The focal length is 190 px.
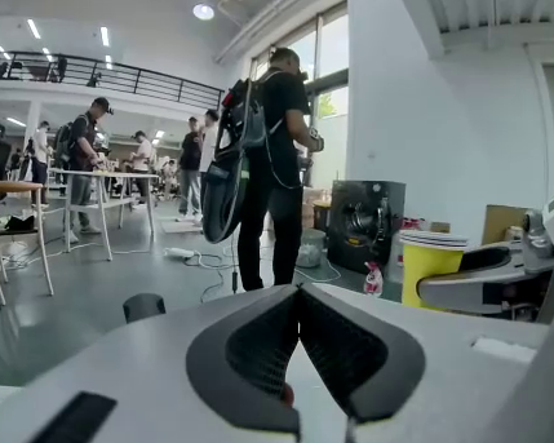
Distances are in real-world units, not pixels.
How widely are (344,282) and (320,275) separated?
21.6 centimetres

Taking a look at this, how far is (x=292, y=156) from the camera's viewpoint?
1043mm

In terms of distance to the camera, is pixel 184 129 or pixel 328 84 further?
pixel 184 129

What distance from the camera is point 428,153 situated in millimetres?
1646

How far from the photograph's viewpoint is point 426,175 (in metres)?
1.711

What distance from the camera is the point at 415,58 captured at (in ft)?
4.696

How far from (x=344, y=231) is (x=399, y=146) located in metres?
1.233

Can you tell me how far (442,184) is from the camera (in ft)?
5.249

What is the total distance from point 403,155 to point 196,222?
3.084 meters

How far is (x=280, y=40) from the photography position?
139.22 inches

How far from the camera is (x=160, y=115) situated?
4.395 meters

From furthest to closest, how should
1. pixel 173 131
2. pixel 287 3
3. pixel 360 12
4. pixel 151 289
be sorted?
pixel 173 131
pixel 287 3
pixel 360 12
pixel 151 289

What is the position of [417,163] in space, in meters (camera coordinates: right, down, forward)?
(1.563, -0.602, 1.760)

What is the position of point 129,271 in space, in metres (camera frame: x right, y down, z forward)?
(-1.208, 0.450, 1.451)

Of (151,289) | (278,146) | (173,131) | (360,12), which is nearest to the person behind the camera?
(278,146)

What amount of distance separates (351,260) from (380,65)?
2450mm

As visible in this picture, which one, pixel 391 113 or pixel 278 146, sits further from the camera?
pixel 391 113

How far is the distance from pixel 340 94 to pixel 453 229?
2.646 meters

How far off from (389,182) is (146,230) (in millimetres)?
2951

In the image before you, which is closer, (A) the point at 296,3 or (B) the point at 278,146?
(B) the point at 278,146

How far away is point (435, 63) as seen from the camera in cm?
128.3

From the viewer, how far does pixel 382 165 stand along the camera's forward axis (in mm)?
2080

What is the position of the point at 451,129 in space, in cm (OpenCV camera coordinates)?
(181.3, -89.2, 139.9)
